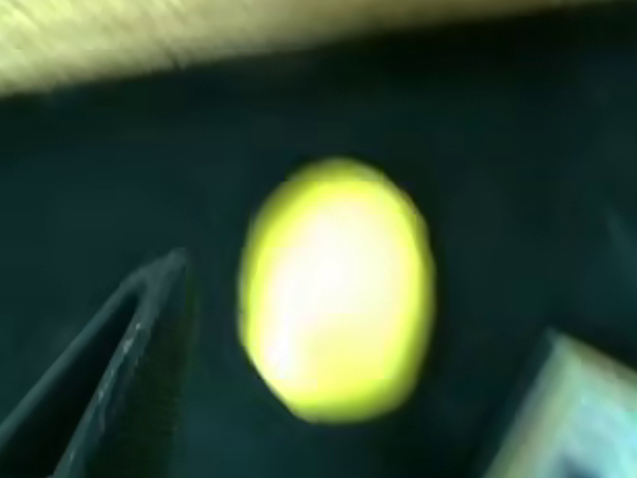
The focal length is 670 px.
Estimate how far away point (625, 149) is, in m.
0.257
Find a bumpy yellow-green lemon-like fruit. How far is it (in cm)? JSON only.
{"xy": [334, 316], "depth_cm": 20.3}
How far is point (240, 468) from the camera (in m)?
0.258
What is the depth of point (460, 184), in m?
0.254
